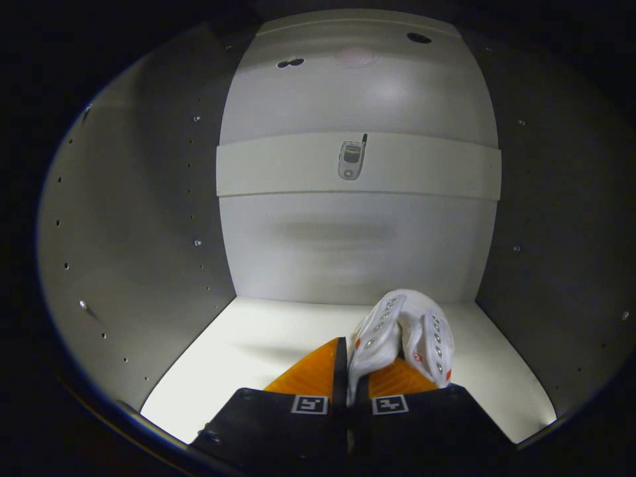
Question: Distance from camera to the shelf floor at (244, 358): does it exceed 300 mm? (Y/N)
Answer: N

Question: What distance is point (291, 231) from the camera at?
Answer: Around 251 mm

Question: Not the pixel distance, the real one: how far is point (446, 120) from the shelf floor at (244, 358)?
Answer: Around 357 mm

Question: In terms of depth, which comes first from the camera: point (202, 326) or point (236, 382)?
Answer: Point (236, 382)

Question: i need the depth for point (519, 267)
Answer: Around 150 mm

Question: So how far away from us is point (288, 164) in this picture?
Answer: Around 228 mm

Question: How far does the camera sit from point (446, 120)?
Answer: Around 178 mm

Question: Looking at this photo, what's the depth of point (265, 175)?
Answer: Around 236 mm

